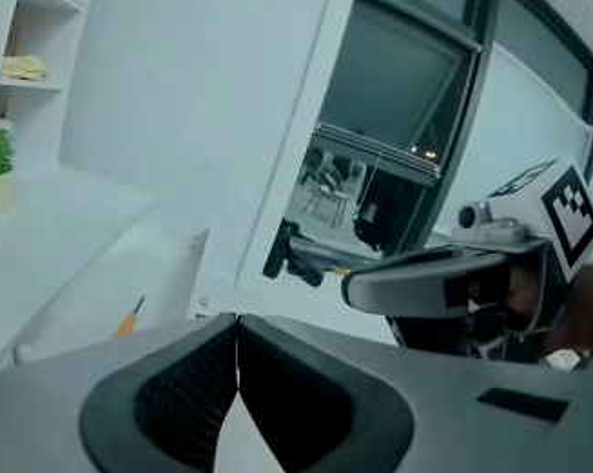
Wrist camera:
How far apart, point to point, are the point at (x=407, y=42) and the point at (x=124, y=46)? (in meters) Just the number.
1.454

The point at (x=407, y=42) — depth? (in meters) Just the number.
1.292

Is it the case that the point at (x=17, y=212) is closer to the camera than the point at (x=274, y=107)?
yes

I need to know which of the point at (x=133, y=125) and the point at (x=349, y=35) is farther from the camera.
point at (x=349, y=35)

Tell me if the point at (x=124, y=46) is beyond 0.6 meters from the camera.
yes

